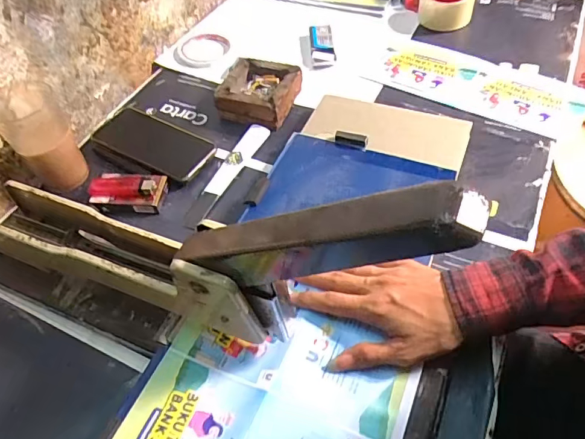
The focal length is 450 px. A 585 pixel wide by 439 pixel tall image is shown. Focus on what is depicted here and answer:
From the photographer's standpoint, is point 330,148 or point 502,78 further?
point 502,78

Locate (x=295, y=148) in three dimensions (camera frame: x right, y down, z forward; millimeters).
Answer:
(4, -90, 571)

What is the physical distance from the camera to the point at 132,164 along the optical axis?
0.61m

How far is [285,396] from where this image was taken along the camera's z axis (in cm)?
38.2

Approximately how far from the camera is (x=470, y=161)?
572 mm

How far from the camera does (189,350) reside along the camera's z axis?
42.1 cm

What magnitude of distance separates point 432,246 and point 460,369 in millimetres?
270

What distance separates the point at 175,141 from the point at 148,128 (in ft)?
0.16

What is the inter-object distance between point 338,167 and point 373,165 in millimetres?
42

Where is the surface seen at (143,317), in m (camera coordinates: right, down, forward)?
(-0.148, 0.098, 0.451)

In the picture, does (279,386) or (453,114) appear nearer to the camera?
(279,386)

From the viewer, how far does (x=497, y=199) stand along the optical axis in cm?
53.3

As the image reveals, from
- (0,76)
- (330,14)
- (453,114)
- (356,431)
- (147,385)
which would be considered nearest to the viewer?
(356,431)

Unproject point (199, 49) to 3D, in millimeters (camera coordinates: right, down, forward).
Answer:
(-155, -285, 758)

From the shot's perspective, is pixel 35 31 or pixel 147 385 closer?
pixel 147 385

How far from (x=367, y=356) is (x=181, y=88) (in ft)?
1.71

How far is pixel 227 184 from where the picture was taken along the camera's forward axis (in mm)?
582

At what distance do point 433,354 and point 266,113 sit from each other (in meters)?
0.38

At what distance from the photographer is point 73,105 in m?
0.64

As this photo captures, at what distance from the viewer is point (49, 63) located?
58.7 centimetres

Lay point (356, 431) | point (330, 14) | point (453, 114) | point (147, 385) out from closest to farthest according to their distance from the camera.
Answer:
point (356, 431) → point (147, 385) → point (453, 114) → point (330, 14)

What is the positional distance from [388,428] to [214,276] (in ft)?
0.64

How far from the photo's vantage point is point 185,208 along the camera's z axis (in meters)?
0.56
